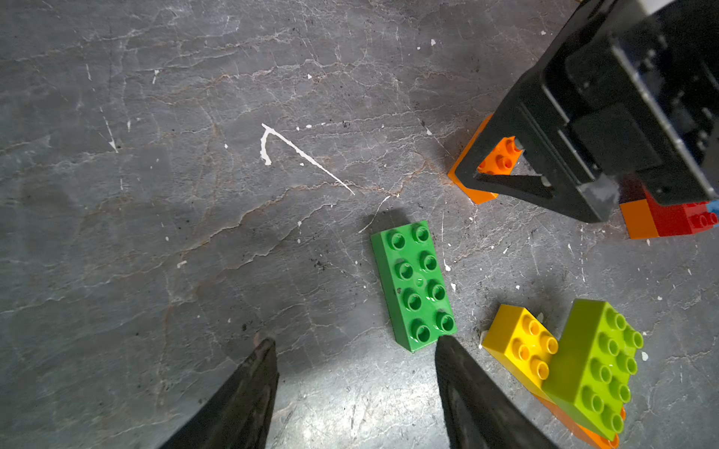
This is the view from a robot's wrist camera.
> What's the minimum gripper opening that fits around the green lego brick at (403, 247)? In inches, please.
Approx. 1.4in
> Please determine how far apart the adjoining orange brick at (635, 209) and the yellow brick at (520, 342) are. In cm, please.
Approx. 18.2cm
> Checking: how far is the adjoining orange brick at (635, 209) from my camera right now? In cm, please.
Approx. 22.5cm
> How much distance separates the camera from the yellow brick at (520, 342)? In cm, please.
Approx. 15.3cm
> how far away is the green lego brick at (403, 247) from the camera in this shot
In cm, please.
Approx. 14.2cm
